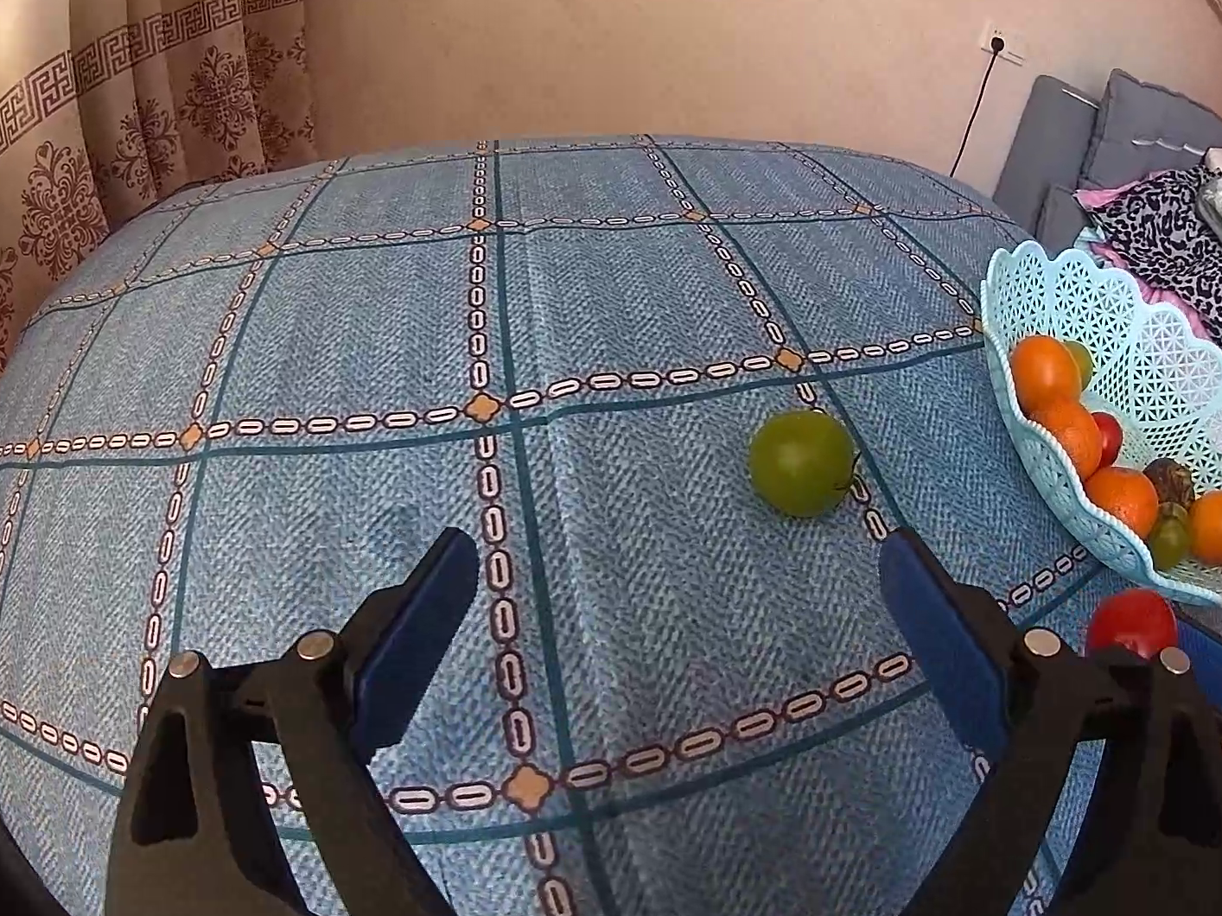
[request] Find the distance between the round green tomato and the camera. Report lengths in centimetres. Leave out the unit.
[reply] 15.8
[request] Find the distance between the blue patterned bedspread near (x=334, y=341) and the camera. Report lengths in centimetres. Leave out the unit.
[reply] 19.2
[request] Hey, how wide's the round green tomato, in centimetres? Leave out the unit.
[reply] 3.4
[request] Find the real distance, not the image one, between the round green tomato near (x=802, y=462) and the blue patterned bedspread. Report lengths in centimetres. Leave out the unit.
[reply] 19.1
